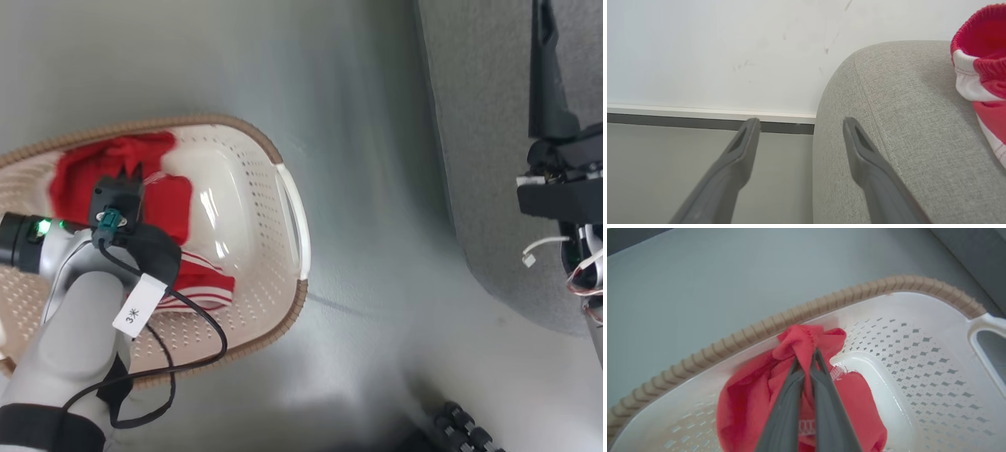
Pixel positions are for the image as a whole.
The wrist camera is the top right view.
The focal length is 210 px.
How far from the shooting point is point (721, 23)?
1.397 feet

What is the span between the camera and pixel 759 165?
0.518 metres

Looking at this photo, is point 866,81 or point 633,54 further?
point 633,54

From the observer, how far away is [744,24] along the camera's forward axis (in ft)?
1.399

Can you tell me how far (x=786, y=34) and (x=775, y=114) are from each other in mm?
210

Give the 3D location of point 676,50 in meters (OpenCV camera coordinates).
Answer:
(-0.291, -0.138, 0.464)

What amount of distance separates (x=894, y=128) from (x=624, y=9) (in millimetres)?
553

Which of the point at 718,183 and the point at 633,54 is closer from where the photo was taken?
the point at 718,183

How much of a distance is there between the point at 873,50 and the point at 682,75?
0.448 m

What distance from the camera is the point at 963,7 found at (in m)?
0.389

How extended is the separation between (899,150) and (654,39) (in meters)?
0.534

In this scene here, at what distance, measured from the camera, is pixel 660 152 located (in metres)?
0.527

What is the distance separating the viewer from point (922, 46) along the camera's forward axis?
0.254m

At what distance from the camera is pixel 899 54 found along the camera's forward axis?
0.243 metres

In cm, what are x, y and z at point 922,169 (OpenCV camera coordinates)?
(7.4, 3.7, 12.9)

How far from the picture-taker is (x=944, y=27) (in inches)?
16.27

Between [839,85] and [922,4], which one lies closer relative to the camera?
[839,85]
